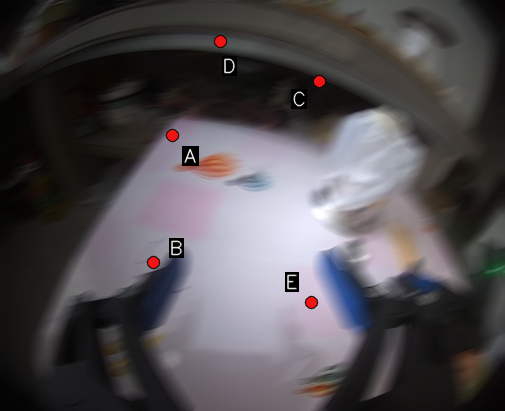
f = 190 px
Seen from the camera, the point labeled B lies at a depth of 0.19 meters.
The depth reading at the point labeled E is 0.20 meters.
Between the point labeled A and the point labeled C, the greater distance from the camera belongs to the point labeled C.
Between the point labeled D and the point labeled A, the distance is 0.22 meters.
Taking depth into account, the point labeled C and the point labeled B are 0.86 meters apart.
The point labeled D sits 0.28 meters from the camera.
